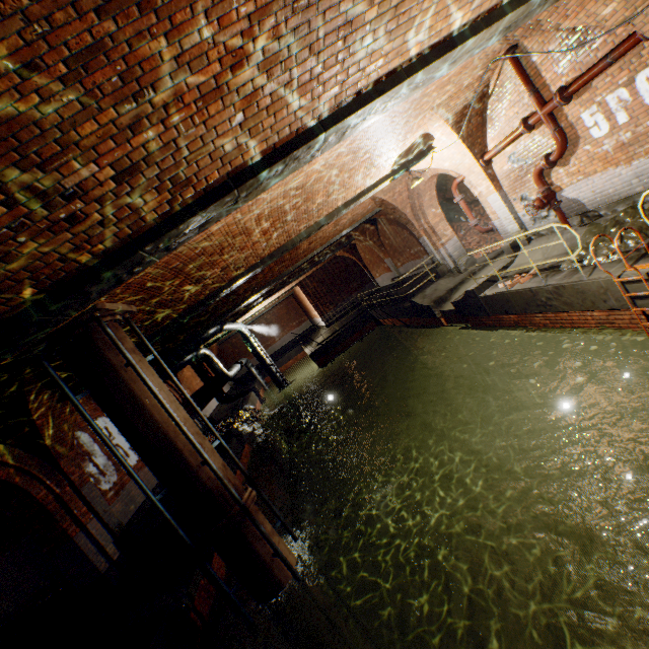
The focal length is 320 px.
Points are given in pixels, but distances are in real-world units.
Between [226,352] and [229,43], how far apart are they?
32.0m

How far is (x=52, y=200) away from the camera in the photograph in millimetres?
2627

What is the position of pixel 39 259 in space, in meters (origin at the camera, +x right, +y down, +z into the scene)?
(-2.65, -0.61, 3.01)

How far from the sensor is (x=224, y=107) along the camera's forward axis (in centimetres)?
290

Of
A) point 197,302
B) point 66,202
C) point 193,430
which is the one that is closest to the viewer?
point 66,202

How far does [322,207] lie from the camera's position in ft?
27.3

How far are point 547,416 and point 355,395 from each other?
12.8m

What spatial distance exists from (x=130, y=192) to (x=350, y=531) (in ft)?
42.8

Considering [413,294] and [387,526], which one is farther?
[413,294]

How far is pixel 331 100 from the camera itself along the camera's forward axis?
3.65m

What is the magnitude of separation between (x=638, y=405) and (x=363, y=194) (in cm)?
819

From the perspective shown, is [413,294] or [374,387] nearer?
[413,294]

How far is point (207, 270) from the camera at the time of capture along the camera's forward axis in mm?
7336

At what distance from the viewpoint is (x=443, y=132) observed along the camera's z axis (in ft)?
28.1

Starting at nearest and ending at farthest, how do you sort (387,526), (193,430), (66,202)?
1. (66,202)
2. (193,430)
3. (387,526)

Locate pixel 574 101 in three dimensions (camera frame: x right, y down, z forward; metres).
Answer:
(5.20, -4.63, 6.75)

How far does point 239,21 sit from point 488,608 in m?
11.1

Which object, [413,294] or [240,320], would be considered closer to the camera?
[413,294]

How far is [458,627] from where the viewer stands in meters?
7.54

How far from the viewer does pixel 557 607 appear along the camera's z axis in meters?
6.75

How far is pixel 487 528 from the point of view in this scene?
359 inches

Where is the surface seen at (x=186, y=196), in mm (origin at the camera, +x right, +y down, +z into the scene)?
(-1490, -1381, 3494)

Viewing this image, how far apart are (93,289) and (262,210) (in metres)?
3.54
